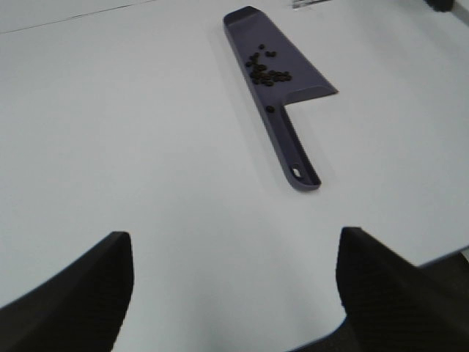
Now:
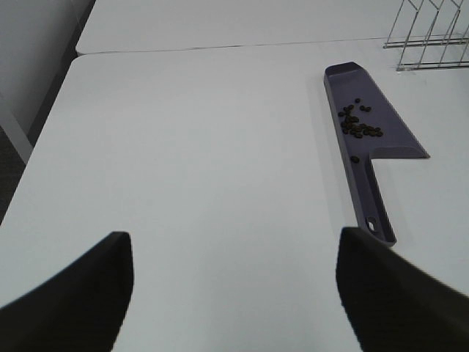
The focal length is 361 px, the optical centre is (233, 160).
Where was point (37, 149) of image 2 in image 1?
out of view
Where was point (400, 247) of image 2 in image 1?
[326, 187]
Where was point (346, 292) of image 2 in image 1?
on the gripper
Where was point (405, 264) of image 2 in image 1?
on the gripper
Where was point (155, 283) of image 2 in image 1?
hidden
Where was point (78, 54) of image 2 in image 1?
out of view
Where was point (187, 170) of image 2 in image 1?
[97, 158]
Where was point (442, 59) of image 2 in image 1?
out of view
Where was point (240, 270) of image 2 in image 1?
[177, 250]
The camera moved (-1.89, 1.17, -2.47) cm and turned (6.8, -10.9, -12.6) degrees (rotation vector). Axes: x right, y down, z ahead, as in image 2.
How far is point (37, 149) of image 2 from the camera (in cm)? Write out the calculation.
Same point in image 1: out of view, so can't triangulate
Estimated depth ≈ 51.5 cm
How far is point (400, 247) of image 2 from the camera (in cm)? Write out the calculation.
Same point in image 1: (326, 187)
Lens distortion: small
Without the rotation = (326, 187) rotated by (-6.8, 10.9, 12.6) degrees = (392, 264)
Shift in y = 264 - 247 = 17 px
Pixels from centre = 264 - 160 = 104 px
Depth = (focal length × move down - pixels from centre × move ahead) / shift = (361 × 1.17 - 104 × (-2.47)) / 17 = (422.37 - (-256.88)) / 17 = 679.25 / 17 = 40.0 cm
